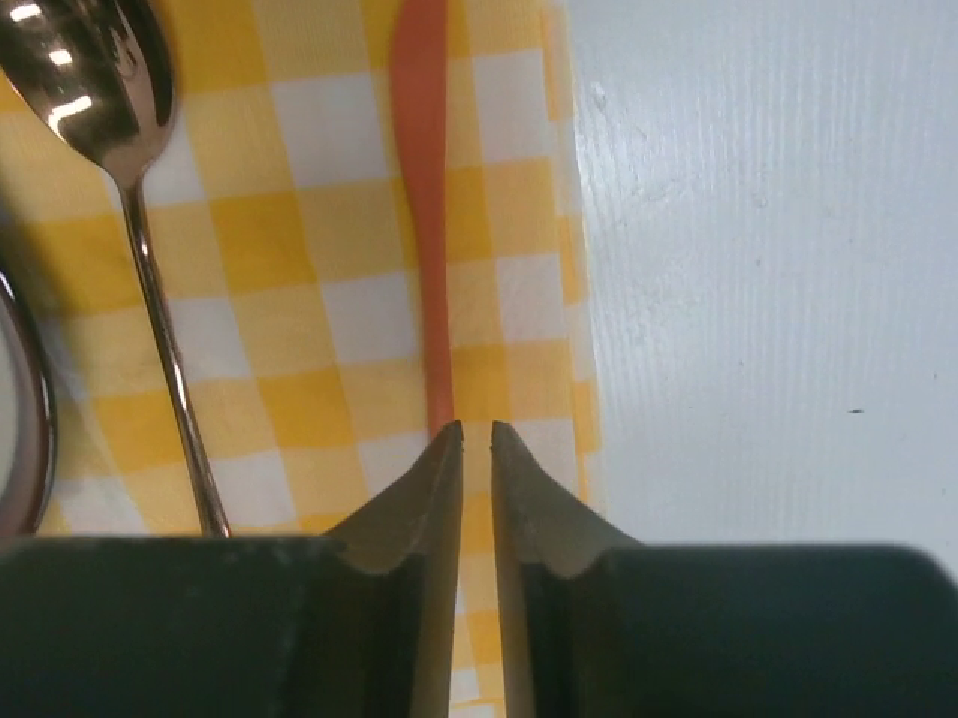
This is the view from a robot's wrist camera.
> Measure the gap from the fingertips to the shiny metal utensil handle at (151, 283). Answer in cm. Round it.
~10 centimeters
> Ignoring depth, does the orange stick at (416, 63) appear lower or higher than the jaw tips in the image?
Higher
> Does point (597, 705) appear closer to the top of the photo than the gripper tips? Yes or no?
No
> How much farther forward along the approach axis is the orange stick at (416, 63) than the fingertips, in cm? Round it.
~7 centimeters
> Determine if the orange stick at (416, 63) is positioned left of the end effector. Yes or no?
Yes
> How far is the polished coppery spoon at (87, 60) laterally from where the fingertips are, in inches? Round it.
Left: 3 inches
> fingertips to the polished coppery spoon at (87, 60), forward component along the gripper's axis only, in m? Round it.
~0.05 meters
